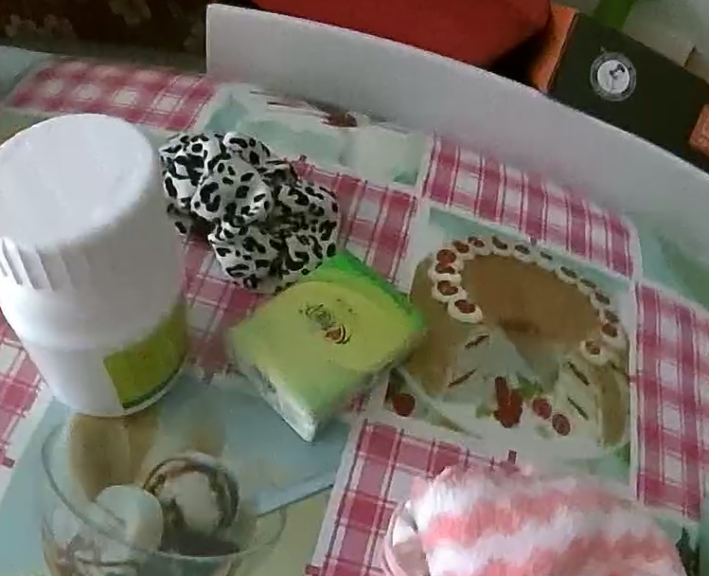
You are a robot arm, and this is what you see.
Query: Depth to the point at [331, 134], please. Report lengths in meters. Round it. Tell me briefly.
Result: In this image, the depth of the point at [331, 134] is roughly 0.31 m.
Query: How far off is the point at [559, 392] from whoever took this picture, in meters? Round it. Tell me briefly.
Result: The point at [559, 392] has a depth from the camera of 0.24 m.
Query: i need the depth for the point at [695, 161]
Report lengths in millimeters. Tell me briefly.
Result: The range from the camera to the point at [695, 161] is 332 mm.
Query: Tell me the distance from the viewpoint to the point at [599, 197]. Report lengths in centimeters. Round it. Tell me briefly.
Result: Seen from the camera, the point at [599, 197] lies at a depth of 36 cm.
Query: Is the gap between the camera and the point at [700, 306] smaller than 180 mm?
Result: nope
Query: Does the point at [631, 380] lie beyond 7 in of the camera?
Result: yep
